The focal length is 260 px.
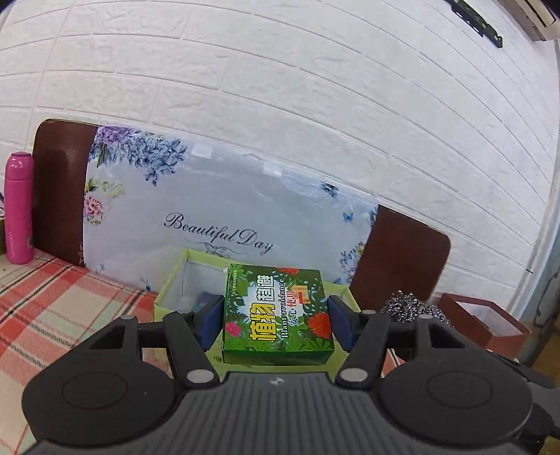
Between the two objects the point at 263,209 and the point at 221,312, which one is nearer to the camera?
the point at 221,312

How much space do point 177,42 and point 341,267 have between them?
47.1cm

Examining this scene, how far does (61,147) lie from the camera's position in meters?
0.317

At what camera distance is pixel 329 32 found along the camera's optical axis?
1.068ft

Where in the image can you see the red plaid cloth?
[52, 308]

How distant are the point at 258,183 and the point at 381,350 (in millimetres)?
330

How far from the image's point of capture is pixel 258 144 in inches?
14.97

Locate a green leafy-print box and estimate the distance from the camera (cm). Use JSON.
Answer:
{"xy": [278, 315], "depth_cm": 13.3}

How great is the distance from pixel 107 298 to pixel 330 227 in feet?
1.227

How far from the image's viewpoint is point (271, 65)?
0.341 m

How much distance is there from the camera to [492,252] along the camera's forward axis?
0.505 meters

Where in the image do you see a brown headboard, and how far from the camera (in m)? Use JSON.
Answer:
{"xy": [406, 259], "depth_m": 0.445}

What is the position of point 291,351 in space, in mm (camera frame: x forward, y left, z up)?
(118, -7, -56)

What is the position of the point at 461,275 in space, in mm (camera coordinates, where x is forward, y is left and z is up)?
(510, -452, -95)

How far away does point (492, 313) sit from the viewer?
1.771 ft

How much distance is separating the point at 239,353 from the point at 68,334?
0.937 feet

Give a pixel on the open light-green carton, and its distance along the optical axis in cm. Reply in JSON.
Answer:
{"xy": [168, 286], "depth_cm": 29.1}

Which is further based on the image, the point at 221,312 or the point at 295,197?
the point at 295,197

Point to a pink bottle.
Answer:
(17, 209)

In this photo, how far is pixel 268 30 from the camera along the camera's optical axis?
31.8cm

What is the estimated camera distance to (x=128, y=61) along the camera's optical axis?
307 mm

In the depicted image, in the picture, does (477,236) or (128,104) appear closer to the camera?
(128,104)
